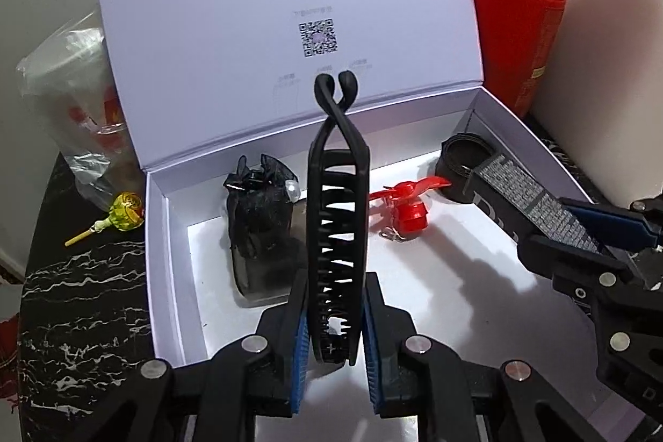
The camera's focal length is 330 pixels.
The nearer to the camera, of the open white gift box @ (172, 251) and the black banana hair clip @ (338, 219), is the black banana hair clip.
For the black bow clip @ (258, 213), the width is 31 millimeters.
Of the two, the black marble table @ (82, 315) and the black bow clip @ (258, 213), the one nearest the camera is the black bow clip.
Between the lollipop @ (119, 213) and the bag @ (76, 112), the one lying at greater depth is the lollipop.
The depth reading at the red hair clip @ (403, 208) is 187 millimeters.
